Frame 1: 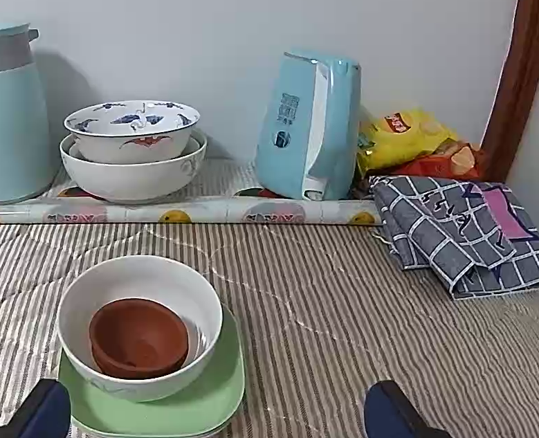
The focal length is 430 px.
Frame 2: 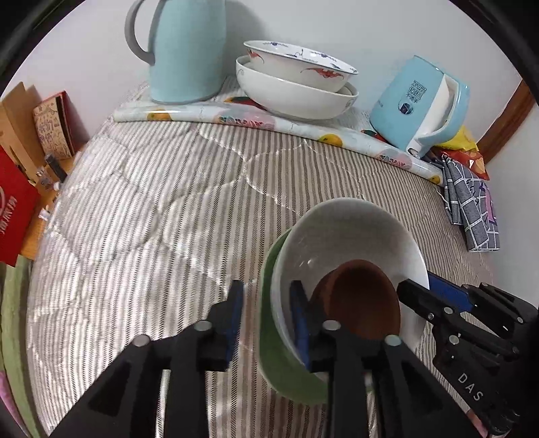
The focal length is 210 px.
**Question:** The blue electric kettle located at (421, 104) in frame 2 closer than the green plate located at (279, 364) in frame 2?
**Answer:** No

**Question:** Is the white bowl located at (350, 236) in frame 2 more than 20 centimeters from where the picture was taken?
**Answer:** No

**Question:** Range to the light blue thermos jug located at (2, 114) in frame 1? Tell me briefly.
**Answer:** 44.3 centimeters.

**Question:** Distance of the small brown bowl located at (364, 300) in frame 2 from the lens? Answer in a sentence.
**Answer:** Its depth is about 12.6 centimeters.

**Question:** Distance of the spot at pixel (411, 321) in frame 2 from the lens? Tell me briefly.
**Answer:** Estimated at 11.6 centimeters.

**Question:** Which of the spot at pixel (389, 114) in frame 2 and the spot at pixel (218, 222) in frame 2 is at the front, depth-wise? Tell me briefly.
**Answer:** Closer: the spot at pixel (218, 222) in frame 2

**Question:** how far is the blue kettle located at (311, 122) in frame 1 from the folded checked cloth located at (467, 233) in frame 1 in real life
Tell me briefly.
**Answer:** Approximately 25.7 centimeters.

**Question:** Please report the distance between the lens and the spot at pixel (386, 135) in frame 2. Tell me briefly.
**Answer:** Somewhere near 31.3 centimeters.

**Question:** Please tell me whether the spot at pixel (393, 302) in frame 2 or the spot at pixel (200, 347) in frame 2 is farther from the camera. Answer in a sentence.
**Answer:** The farther one is the spot at pixel (393, 302) in frame 2.

